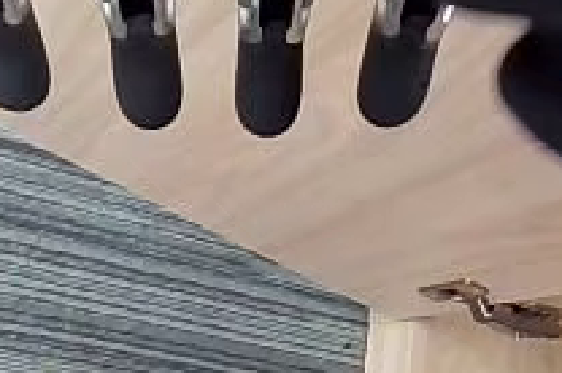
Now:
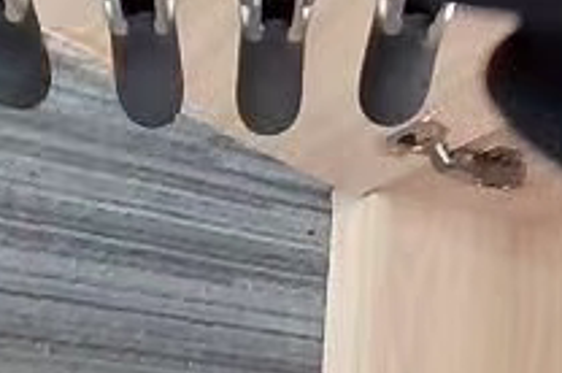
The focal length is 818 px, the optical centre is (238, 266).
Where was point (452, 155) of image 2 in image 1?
[492, 309]
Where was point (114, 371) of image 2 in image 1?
out of view
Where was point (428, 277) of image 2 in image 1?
out of view
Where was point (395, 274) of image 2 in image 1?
out of view
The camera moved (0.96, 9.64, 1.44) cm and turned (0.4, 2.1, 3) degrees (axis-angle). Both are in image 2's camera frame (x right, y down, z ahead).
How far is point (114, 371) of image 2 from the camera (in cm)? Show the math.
In image 1: out of view, so can't triangulate
Depth by eye ~ 61.6 cm
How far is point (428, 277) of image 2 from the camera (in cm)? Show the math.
In image 1: out of view, so can't triangulate
Depth by eye ~ 66.2 cm
